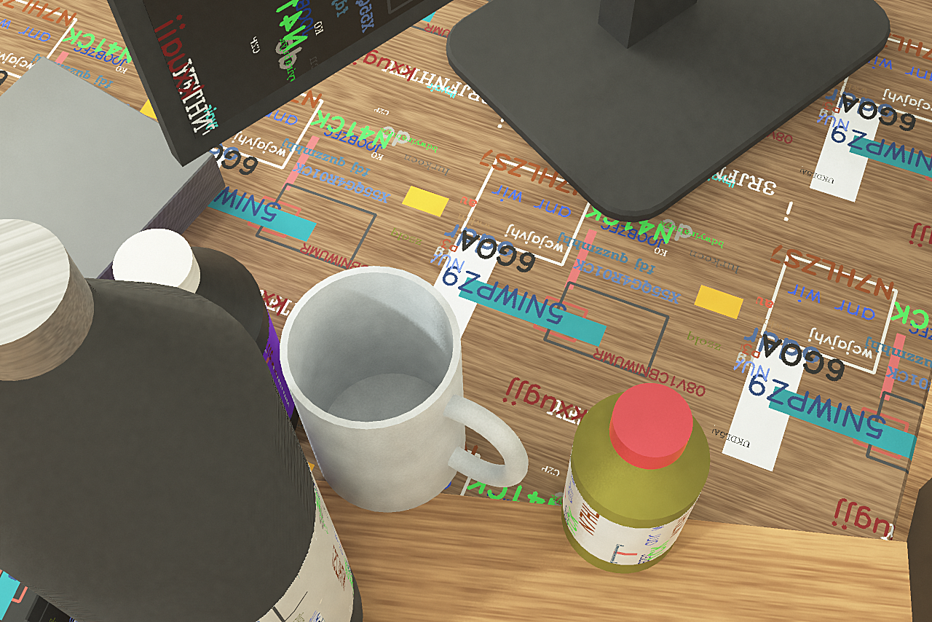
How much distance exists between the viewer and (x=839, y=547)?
0.514m

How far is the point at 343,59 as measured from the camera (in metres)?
0.462

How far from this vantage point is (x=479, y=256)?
1.938 feet

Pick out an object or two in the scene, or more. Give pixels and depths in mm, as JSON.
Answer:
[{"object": "bottle", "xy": [633, 478], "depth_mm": 430}]

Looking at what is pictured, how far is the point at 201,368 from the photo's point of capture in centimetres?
27.6

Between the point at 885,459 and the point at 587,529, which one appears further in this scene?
the point at 885,459

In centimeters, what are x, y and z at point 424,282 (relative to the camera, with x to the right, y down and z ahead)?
(-1.7, -1.2, 46.3)

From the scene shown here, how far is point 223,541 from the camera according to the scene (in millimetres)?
287

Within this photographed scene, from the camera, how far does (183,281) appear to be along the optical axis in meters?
0.418

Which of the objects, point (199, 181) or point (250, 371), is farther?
point (199, 181)

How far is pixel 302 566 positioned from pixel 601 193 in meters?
0.304

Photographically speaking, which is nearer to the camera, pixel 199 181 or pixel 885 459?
pixel 885 459

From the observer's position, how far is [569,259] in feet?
1.931

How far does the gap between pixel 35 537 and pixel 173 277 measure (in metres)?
0.166

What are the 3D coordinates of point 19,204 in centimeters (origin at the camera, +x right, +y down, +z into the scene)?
(-22.9, -5.5, 57.4)

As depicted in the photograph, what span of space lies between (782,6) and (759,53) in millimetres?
40

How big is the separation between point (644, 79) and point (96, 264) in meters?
0.313

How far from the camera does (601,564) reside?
506 millimetres
